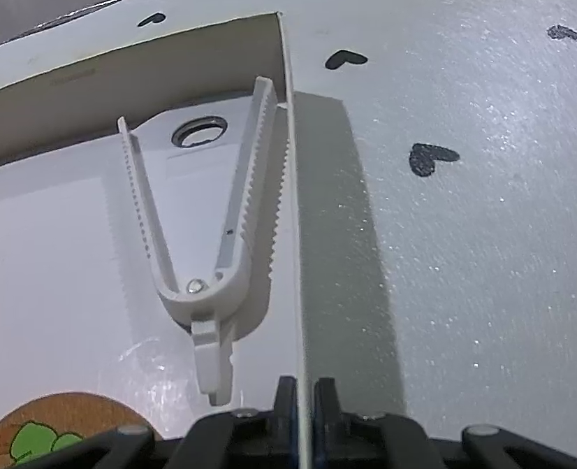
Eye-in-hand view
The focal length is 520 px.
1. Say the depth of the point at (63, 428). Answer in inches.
6 inches.
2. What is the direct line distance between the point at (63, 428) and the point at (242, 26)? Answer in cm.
22 centimetres.
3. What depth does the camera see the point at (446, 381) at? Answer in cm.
16 centimetres.
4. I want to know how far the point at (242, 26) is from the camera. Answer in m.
0.27 metres.
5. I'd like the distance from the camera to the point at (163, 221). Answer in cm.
24 centimetres.
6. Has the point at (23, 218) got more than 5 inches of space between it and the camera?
Yes.
